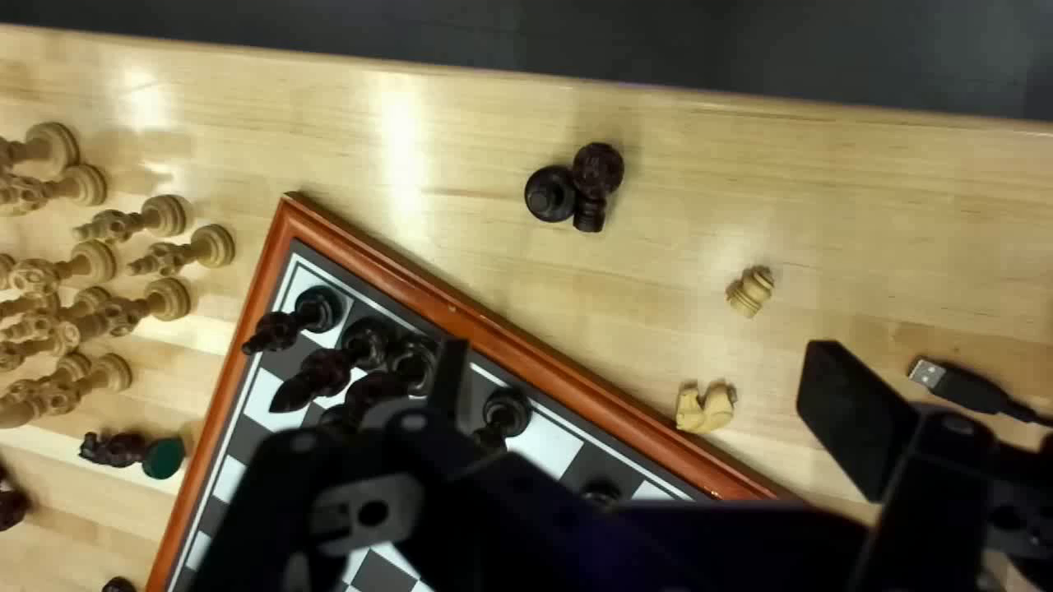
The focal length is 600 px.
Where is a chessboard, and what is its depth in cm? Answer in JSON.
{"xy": [594, 438], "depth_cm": 33.6}
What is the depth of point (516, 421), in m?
0.335
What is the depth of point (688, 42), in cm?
98.3
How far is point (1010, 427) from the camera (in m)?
0.296
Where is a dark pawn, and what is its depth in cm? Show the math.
Location: (316, 315)
Edge pixels: (246, 341), (340, 299)
Apparent size = √((340 - 246)² + (341 - 299)²) = 103 px
True size ≈ 5.8 cm
Depth = focal length × true size / apparent size = 600 × 5.8 / 103 = 33.8 cm
